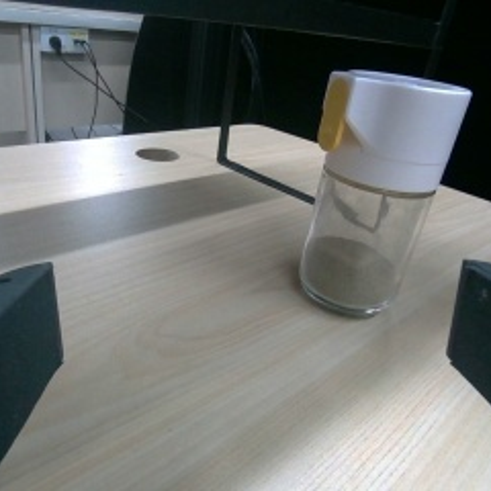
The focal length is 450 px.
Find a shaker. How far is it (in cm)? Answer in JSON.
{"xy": [391, 117], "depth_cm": 19.1}
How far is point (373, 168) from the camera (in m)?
0.203
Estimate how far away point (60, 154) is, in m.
0.449
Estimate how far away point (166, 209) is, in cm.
36.0
